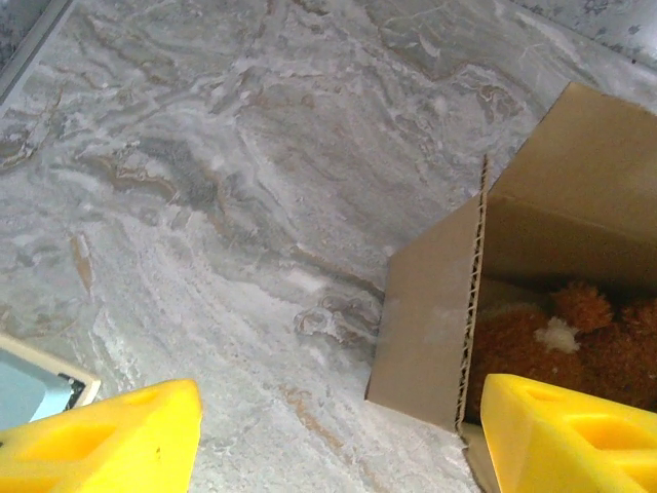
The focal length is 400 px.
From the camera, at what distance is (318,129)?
39.4cm

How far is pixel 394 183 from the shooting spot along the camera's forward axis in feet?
1.30

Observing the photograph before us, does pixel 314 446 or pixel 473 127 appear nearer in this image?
pixel 314 446

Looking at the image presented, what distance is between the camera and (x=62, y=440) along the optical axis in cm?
6.8

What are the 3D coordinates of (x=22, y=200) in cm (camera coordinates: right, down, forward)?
(-25.8, -3.8, 33.0)

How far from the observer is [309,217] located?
14.67 inches

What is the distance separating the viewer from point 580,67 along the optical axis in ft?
1.56

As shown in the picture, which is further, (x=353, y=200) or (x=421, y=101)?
(x=421, y=101)

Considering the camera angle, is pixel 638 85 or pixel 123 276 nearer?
pixel 123 276

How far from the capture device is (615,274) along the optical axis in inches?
11.59

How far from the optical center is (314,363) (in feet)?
1.13

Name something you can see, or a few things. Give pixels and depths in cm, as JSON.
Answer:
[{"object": "toy", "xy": [554, 339], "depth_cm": 28.6}]

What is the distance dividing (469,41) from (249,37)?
24.5 cm

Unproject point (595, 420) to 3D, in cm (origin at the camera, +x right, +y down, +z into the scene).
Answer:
(4.5, 3.0, 6.8)

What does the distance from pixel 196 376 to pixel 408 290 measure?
184 millimetres

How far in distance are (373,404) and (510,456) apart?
28.3 centimetres

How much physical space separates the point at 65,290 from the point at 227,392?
6.09 inches

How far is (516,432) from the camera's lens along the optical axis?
2.98 inches
